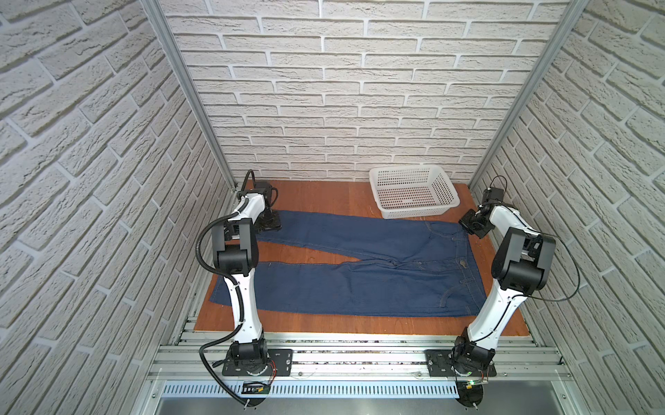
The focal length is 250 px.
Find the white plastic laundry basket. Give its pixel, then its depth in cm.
(424, 190), 122.9 cm
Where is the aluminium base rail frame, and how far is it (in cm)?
(432, 357), 76.5 cm
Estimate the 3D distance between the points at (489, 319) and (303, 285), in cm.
58.9
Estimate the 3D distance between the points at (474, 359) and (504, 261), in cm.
29.9
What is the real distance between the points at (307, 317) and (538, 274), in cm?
65.7
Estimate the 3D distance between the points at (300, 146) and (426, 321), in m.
0.857
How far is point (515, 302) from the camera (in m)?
0.582
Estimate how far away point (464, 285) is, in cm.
91.4
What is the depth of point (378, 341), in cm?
82.5
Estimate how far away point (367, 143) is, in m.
1.112
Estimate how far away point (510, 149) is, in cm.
102.5
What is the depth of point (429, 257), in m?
0.982
